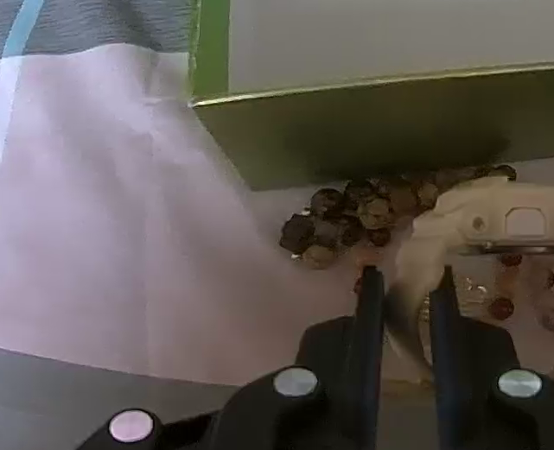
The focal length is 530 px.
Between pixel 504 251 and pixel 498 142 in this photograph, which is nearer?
pixel 504 251

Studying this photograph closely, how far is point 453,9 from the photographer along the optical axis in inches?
7.64

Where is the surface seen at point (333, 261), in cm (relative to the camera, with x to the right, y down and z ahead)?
(1.9, 1.2, 17.9)

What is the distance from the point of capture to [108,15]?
0.728ft

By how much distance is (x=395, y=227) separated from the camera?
0.177 meters

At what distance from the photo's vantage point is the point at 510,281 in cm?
16.7

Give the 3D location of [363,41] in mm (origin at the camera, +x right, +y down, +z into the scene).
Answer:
(32, -72, 197)

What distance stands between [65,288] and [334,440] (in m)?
0.152

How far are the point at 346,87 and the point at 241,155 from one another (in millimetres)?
47

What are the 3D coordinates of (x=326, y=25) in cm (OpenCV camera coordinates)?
(1.8, -7.9, 20.2)

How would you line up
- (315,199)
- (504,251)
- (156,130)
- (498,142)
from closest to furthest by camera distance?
(504,251) → (498,142) → (315,199) → (156,130)

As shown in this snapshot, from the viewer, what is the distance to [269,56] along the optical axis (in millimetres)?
202

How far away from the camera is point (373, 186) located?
0.590ft

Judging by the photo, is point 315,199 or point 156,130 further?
point 156,130

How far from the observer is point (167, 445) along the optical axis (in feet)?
0.256

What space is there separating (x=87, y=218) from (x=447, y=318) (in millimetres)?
149

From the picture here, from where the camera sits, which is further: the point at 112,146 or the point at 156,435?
the point at 112,146

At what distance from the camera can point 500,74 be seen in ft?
0.368

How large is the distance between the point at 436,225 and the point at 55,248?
5.90 inches

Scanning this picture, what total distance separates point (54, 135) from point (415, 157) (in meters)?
0.150

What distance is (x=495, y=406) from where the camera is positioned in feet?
0.239

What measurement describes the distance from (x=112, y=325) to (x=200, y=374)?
0.038 meters

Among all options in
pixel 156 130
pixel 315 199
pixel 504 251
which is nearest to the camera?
pixel 504 251
